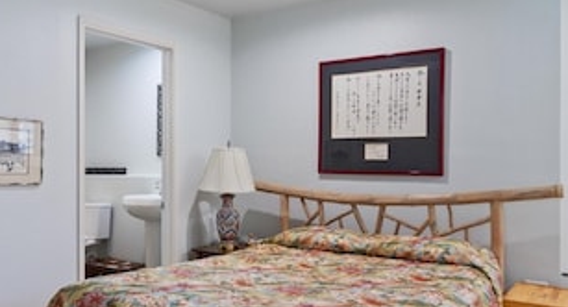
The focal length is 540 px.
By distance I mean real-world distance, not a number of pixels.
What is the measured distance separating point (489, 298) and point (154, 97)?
354 centimetres

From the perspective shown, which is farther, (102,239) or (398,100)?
(102,239)

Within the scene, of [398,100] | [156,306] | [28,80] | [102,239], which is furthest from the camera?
[102,239]

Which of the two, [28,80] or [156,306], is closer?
[156,306]

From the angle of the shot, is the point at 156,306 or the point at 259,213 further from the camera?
the point at 259,213

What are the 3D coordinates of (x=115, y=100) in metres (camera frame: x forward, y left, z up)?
(5.52, 1.78, 0.55)

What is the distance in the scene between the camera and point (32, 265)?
3.16 m

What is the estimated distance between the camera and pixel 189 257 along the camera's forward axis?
439cm

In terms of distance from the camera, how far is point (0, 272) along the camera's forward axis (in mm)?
2973

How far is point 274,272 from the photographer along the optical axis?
2964 millimetres

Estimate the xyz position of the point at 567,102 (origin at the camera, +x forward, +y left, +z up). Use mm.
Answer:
(3680, -1760, 315)

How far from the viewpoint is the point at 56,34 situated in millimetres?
3328

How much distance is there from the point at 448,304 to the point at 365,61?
224cm

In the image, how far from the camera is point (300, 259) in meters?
3.37

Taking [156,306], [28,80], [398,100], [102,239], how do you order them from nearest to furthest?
[156,306], [28,80], [398,100], [102,239]

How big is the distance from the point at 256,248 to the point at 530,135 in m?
1.90

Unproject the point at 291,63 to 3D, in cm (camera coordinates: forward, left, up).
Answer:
(458, -4, 74)

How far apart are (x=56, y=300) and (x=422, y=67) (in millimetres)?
2911

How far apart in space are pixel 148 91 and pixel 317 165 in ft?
6.42

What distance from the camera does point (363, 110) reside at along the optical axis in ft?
13.9

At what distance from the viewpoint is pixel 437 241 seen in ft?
11.1

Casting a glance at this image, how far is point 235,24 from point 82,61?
1740 millimetres

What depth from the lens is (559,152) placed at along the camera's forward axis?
11.7 feet
